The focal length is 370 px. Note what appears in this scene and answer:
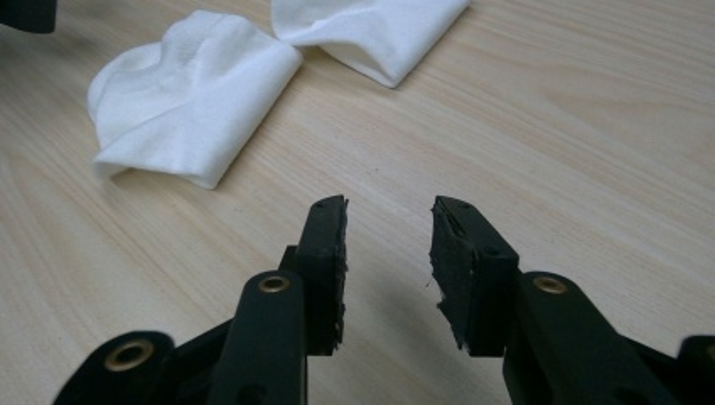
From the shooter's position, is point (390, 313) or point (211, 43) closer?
point (390, 313)

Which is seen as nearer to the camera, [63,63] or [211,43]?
[211,43]

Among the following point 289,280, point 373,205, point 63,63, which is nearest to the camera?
point 289,280

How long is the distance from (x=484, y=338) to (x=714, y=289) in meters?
0.104

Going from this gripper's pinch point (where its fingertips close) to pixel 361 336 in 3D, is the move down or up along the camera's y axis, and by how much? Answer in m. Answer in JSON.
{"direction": "down", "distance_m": 0.038}

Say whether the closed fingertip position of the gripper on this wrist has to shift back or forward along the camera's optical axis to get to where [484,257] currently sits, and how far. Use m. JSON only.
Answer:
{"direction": "back", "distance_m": 0.043}

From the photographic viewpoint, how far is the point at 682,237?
0.130 meters

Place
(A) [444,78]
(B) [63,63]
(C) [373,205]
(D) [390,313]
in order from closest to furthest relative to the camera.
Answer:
(D) [390,313], (C) [373,205], (A) [444,78], (B) [63,63]

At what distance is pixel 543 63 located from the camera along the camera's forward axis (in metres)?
0.178

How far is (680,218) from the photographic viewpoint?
0.438 ft

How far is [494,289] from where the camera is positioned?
7.1 centimetres

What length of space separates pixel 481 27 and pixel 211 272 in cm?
18.0

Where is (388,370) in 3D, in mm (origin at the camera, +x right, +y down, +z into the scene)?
(10, 53, 116)

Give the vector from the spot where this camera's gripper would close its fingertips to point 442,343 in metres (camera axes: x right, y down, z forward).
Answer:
(0.019, 0.039, 0.006)

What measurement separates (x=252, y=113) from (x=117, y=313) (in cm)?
9.4

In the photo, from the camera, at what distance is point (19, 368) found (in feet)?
0.410

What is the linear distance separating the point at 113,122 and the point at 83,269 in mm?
70

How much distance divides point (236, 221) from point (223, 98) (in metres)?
0.056

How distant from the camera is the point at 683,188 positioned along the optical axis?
0.139 metres

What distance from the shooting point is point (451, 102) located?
0.170 metres

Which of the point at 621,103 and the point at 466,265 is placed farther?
the point at 621,103

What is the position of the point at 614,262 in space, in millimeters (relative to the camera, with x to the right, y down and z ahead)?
(90, 21, 127)

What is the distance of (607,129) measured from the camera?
156 millimetres

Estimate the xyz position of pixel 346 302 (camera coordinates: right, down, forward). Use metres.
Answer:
(-0.004, 0.035, 0.127)

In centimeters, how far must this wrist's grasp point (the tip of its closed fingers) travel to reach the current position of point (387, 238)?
2.7

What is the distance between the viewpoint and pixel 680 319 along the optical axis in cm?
11.6

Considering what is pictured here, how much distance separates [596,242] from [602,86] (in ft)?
0.267
